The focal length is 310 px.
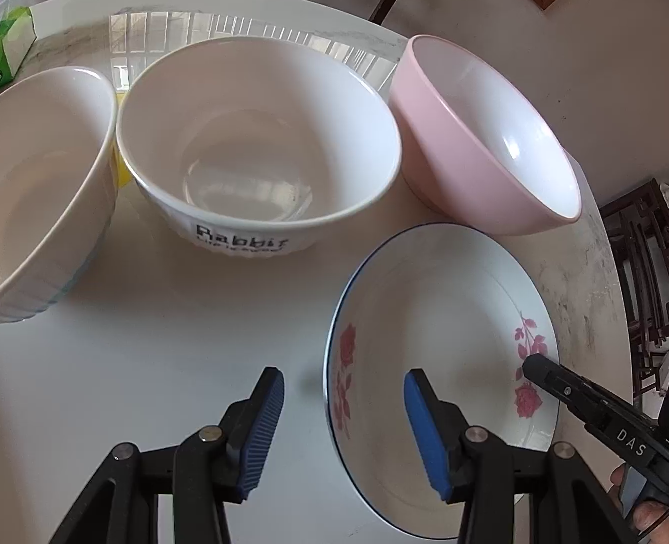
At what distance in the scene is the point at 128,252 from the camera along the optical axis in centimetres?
12.4

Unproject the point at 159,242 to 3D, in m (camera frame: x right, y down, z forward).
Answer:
(-0.085, -0.016, 0.132)

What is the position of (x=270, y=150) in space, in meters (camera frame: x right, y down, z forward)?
(-0.038, -0.072, 0.168)

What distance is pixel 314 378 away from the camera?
0.451 feet

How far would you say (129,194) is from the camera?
0.13m

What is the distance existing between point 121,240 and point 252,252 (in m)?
0.08

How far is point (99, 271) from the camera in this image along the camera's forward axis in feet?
0.38

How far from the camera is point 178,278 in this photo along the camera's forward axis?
13.0cm

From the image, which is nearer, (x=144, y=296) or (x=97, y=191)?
(x=97, y=191)

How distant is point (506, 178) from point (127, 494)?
0.560ft

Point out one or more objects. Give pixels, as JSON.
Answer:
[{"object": "pink bowl", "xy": [488, 146]}, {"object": "white ribbed bowl", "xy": [22, 196]}]

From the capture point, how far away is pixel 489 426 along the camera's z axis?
0.16m

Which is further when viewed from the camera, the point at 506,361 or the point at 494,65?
the point at 494,65

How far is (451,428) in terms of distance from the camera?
0.249 feet

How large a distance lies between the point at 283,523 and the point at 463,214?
0.18 metres

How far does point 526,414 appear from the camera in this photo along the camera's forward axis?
0.16 metres

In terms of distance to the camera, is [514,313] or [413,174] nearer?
[413,174]

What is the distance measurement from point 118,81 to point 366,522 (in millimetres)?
326
